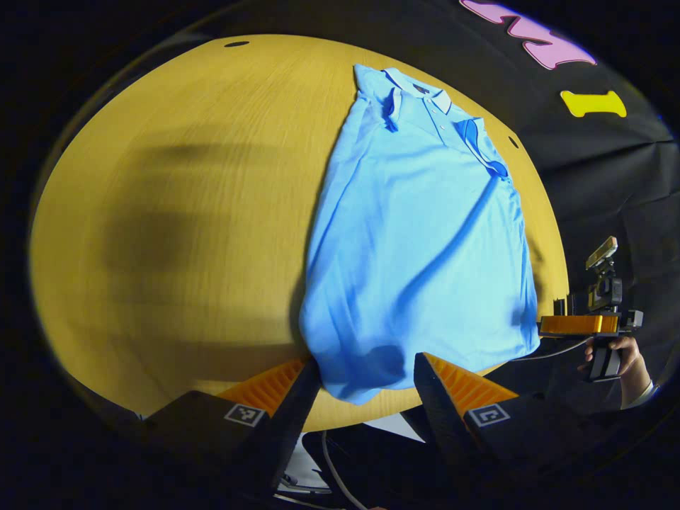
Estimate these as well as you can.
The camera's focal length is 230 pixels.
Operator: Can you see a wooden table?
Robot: Yes
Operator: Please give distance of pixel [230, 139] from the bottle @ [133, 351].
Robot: No bottle visible
